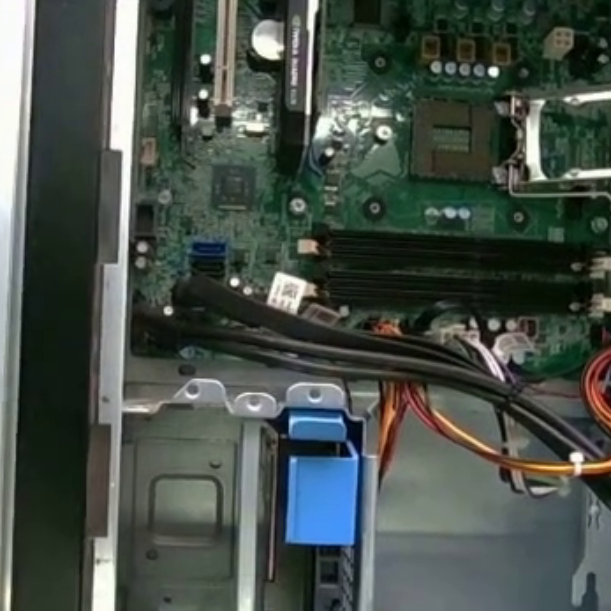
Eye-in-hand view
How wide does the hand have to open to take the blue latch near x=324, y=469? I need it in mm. 21 millimetres
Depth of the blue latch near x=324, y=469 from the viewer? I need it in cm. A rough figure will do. 21 centimetres
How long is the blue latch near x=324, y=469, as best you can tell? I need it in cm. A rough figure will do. 4 centimetres
